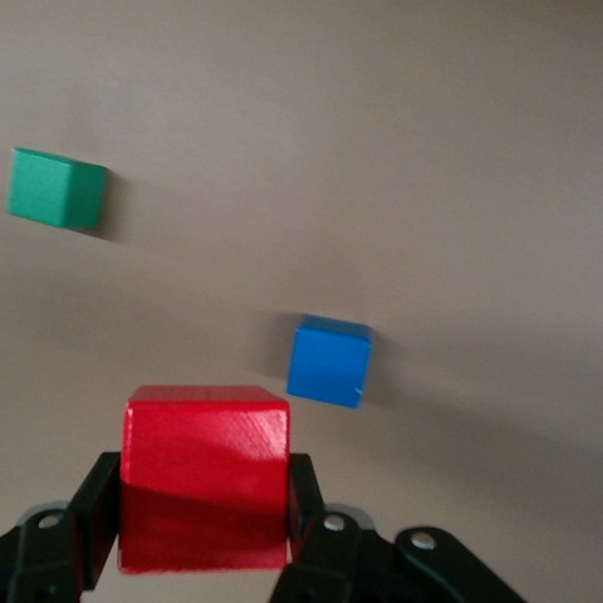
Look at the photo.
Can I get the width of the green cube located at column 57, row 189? 1.9 in.
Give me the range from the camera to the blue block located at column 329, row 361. 12.6 in.
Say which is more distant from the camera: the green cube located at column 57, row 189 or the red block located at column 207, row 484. The green cube.
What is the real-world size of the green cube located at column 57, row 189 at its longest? 2.8 in.
